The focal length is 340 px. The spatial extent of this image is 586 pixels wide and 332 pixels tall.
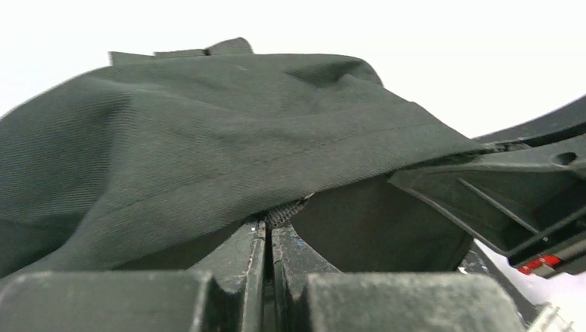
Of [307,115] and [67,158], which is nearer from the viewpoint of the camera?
[67,158]

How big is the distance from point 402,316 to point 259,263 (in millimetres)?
63

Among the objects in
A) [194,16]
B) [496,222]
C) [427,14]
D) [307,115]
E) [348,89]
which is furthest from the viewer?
[427,14]

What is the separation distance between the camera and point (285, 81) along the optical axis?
0.161 meters

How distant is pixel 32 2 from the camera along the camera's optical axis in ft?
1.412

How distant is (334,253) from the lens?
0.683 ft

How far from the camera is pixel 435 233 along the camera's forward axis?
0.224 meters

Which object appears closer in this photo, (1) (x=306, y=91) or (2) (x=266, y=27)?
(1) (x=306, y=91)

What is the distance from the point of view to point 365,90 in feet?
0.580

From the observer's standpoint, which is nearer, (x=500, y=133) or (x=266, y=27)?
(x=500, y=133)

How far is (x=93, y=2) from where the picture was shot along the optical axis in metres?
0.476

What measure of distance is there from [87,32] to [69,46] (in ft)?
0.114

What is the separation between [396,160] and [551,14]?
1.827ft

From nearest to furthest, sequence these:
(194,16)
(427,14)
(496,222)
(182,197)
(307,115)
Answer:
(182,197), (307,115), (496,222), (194,16), (427,14)

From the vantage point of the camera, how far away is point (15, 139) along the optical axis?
0.120 m

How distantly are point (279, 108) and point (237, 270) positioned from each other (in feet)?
0.296

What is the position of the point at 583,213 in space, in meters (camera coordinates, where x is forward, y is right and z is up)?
(0.167, 0.139, -0.023)

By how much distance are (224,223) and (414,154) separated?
0.312ft

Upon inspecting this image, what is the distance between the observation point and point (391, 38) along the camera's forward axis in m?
0.728

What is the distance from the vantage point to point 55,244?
126mm

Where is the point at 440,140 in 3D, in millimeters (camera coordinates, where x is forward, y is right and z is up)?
(173, 74, 13)

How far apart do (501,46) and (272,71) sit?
1.906 feet

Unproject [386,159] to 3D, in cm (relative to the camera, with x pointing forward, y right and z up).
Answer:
(14.9, 4.0, 0.3)
